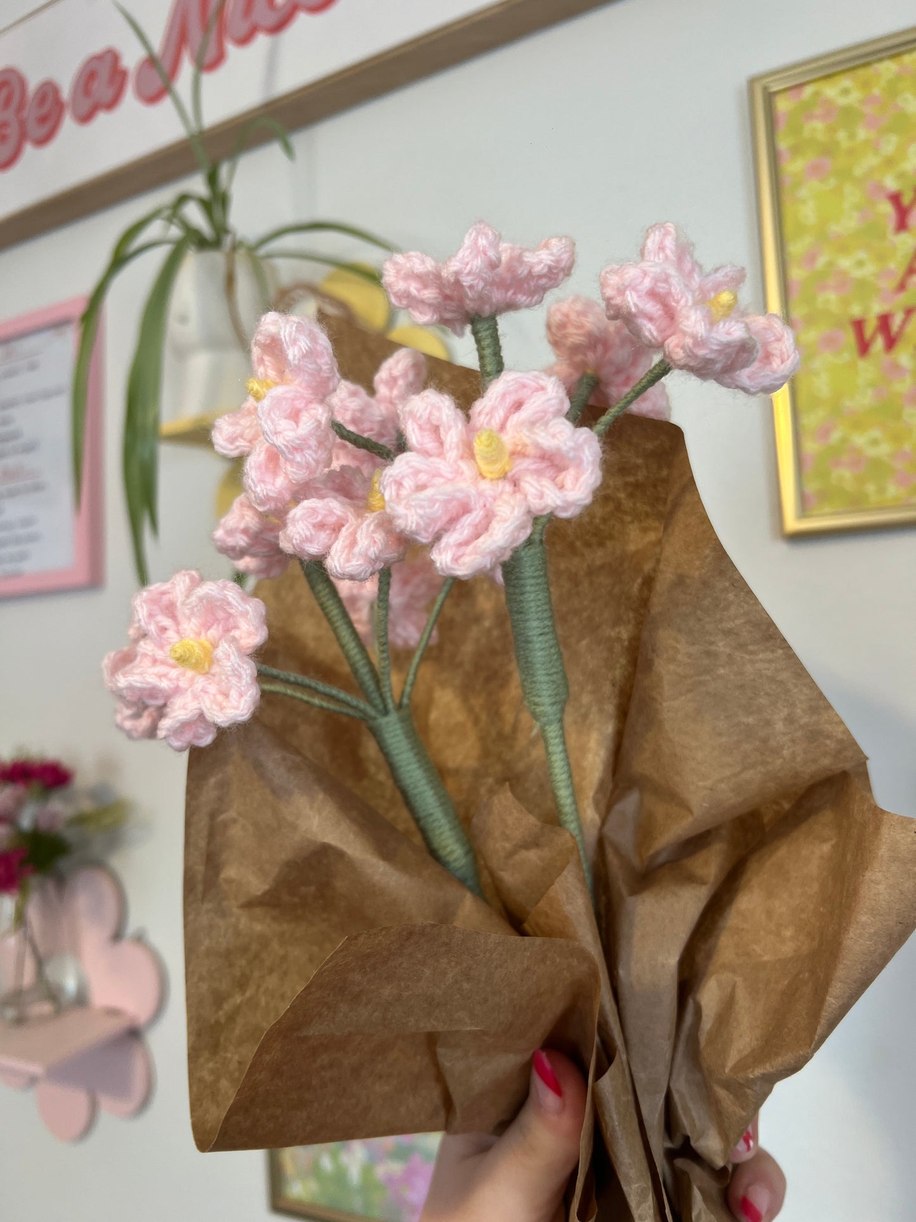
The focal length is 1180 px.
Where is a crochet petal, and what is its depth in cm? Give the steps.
Pixel: (428, 494)
Edges: (385, 499), (480, 489)
Size in the image = √((480 - 385)² + (499 - 489)²) = 96 px
True size ≈ 3.0 cm
Distance from the camera = focal length · true size / size in the image = 1180 · 3.0 / 96 = 36.9 cm
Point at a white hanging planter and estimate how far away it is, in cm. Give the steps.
Pixel: (209, 335)
Edges: (194, 417), (224, 252)
Size in the image = √((224 - 194)² + (417 - 252)²) = 168 px
True size ≈ 11.0 cm
Distance from the camera = focal length · true size / size in the image = 1180 · 11.0 / 168 = 77.3 cm
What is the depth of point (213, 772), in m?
0.44
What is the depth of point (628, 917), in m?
0.43
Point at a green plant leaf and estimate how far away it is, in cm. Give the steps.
Pixel: (148, 408)
Edges: (141, 582), (182, 237)
Size in the image = √((182 - 141)² + (582 - 237)²) = 347 px
True size ≈ 22.0 cm
Distance from the camera = focal length · true size / size in the image = 1180 · 22.0 / 347 = 74.8 cm
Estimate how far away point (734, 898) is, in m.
0.44
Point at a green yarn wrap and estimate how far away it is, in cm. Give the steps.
Pixel: (542, 671)
Edges: (535, 520), (590, 887)
Size in the image = √((590 - 535)² + (887 - 520)²) = 371 px
True size ≈ 13.0 cm
Distance from the camera = focal length · true size / size in the image = 1180 · 13.0 / 371 = 41.3 cm
